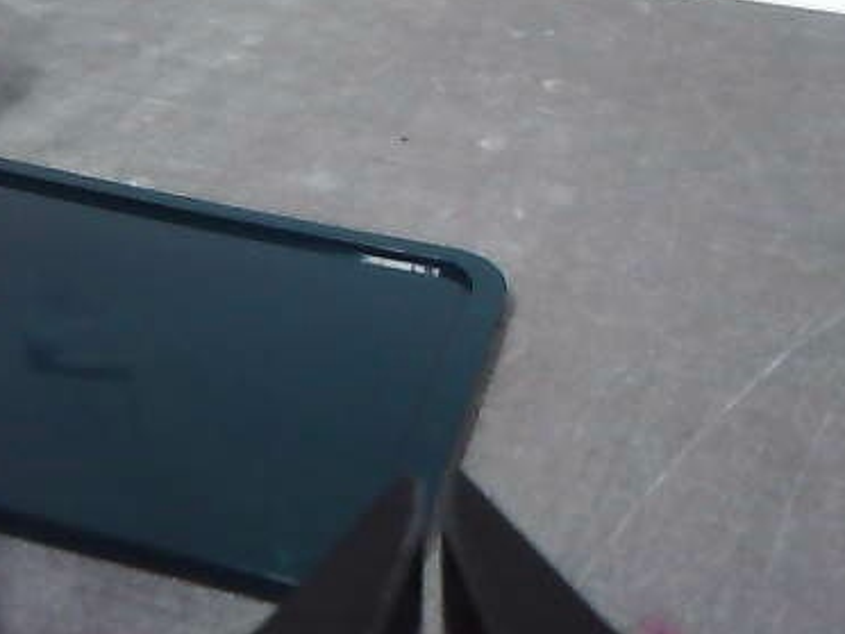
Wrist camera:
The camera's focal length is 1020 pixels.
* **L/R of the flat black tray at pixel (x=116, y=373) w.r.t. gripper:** left
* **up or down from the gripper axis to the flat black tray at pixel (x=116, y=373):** down
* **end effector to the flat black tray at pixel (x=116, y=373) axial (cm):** 18.0
